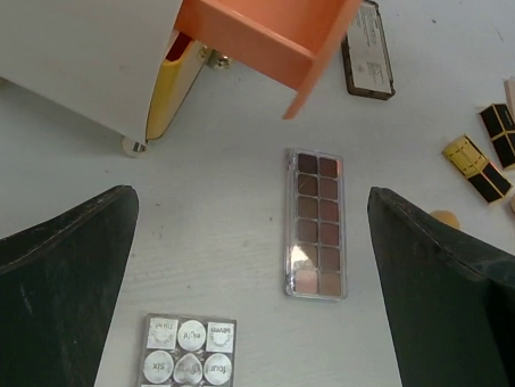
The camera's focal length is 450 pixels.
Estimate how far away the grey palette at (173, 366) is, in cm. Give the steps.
Physical span ≈ 6.4 cm
Endpoints: (140, 364), (233, 370)
Apparent span = sqrt((233 - 140)^2 + (370 - 364)^2) = 93 px
Depth = focal length * physical span / apparent span = 450 * 6.4 / 93 = 31.0 cm
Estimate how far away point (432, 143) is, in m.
0.478
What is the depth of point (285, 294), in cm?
35.6
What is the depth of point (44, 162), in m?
0.335
